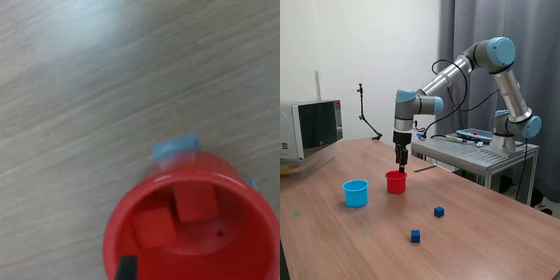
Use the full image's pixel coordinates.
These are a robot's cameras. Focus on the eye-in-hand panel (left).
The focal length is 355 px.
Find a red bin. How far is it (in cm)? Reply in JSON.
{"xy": [195, 233], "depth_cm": 26.0}
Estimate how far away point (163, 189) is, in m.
0.25
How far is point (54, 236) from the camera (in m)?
0.28
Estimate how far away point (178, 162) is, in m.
0.21
